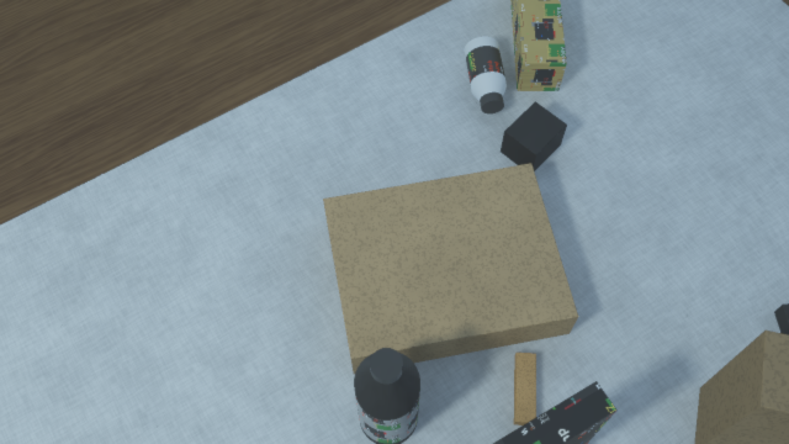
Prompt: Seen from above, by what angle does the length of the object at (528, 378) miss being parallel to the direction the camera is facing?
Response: 5 degrees

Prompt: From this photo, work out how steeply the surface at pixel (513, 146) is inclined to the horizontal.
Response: 89 degrees

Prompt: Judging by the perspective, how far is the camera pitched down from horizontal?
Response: 63 degrees

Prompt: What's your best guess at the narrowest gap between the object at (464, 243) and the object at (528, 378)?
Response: 13 millimeters

